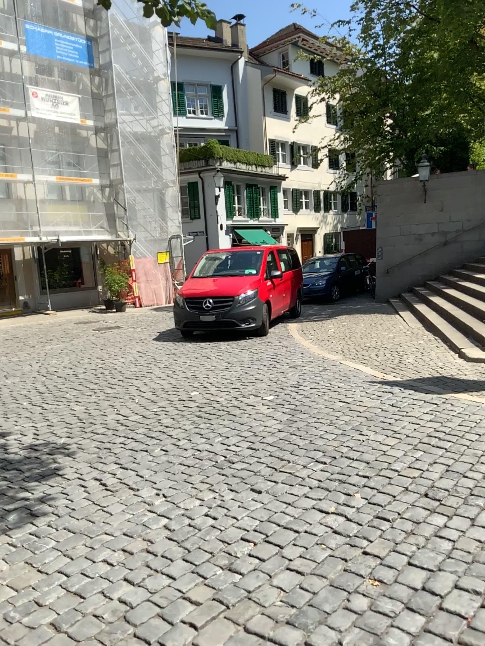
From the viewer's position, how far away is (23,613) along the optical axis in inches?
93.0

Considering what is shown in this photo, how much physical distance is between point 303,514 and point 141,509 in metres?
1.00

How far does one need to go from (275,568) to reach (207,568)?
1.10 feet

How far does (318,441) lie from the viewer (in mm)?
4262

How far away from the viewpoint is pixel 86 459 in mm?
4105

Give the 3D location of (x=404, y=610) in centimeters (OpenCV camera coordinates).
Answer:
(67, 121, 222)

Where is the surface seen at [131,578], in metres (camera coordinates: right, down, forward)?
(-0.55, 1.25, 2.59)

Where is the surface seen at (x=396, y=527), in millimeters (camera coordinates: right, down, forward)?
(851, 1148, 2955)

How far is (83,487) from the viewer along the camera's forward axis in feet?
12.1

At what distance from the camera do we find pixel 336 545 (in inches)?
110

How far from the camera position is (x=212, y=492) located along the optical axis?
3502 millimetres

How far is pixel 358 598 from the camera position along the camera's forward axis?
2326 millimetres

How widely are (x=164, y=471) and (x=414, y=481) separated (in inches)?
68.6

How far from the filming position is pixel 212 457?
13.4 feet

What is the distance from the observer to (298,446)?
4191mm
